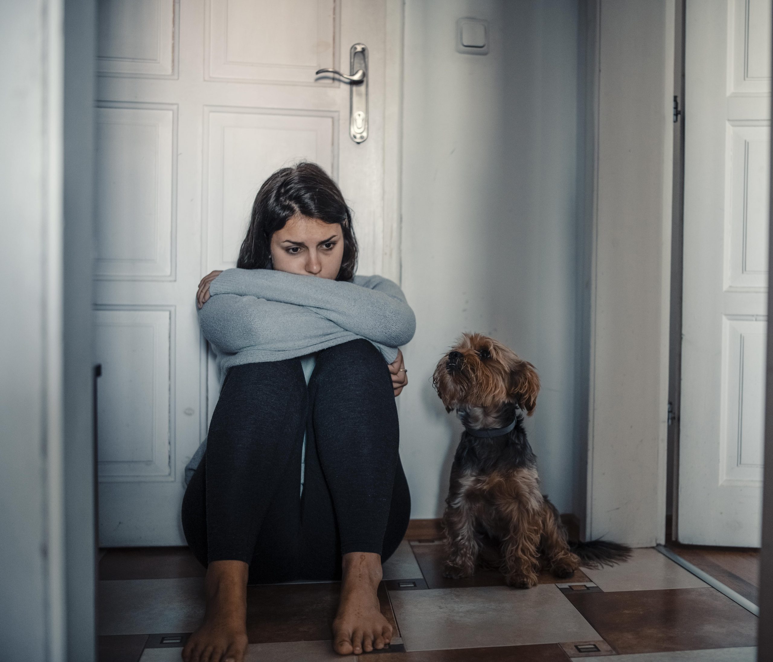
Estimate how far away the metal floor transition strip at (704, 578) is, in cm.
147.2
